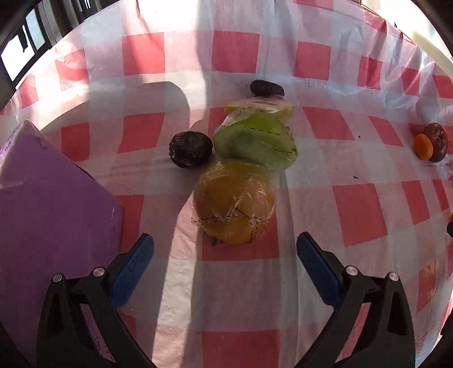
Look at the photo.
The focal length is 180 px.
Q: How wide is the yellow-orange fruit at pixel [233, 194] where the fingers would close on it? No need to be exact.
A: That'd be about 0.05 m.
